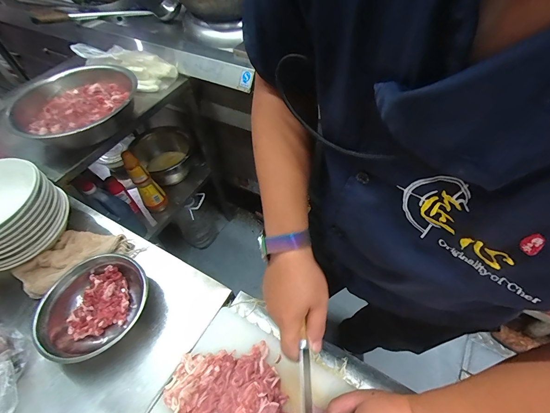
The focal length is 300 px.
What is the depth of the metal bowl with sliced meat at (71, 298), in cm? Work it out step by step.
Endpoints: (42, 356), (137, 261)
Actual size ≈ 23.1 cm
Size in pixels = √((137 - 42)² + (356 - 261)²) = 134 px
Distance = focal length × actual size / size in pixels = 300 × 23.1 / 134 = 51.7 cm
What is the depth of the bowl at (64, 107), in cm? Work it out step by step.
Endpoints: (7, 119), (137, 86)
Actual size ≈ 35.4 cm
Size in pixels = √((137 - 7)² + (119 - 86)²) = 134 px
Distance = focal length × actual size / size in pixels = 300 × 35.4 / 134 = 79.3 cm
